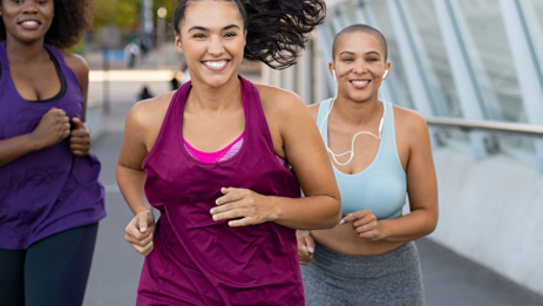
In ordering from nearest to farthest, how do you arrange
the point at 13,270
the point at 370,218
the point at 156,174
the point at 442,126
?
the point at 156,174 < the point at 370,218 < the point at 13,270 < the point at 442,126

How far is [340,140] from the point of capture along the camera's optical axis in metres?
4.15

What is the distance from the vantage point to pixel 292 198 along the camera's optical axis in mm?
3176

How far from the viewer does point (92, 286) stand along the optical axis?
8416 mm

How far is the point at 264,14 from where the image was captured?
3.38 meters

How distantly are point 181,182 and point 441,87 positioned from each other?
997 cm

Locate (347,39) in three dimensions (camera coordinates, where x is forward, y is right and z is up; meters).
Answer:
(4.22, 0.30, 0.45)

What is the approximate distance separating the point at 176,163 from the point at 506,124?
5.54 metres

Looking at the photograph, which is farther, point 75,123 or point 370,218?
point 75,123

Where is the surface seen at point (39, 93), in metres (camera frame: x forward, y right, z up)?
(4.61, -0.98, 0.25)

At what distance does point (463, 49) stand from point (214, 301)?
842cm

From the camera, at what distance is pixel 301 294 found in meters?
3.31

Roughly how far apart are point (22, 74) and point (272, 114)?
5.76 feet

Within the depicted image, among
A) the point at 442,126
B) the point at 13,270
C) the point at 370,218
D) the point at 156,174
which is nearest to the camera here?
the point at 156,174

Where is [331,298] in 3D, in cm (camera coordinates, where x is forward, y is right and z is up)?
(397, 22, -54)

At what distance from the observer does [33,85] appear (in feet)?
15.1

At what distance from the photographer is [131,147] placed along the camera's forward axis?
339 cm

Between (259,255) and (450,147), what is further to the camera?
(450,147)

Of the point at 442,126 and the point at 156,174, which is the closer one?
the point at 156,174

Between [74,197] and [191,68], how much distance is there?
4.94 ft

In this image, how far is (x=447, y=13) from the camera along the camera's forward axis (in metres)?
11.3

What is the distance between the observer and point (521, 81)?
29.3 ft

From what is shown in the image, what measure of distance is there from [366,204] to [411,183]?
21cm
